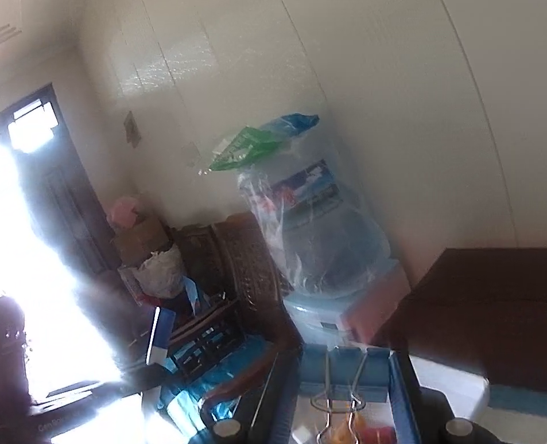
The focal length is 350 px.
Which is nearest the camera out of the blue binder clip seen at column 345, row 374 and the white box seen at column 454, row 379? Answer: the blue binder clip
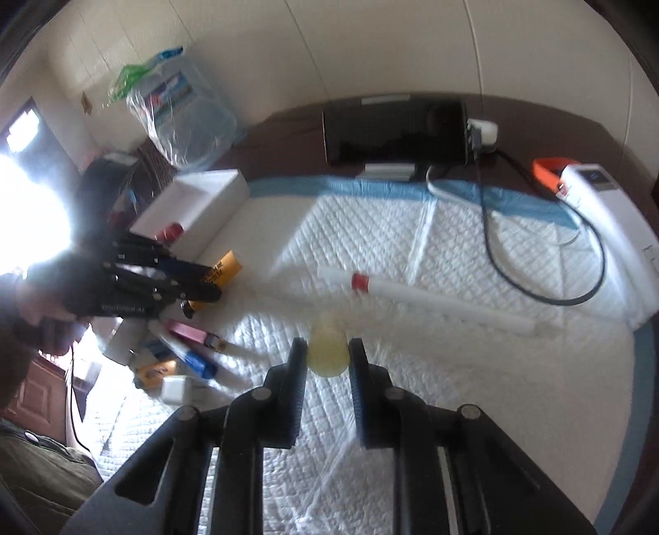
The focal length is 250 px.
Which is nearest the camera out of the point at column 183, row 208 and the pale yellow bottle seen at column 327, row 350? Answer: the pale yellow bottle seen at column 327, row 350
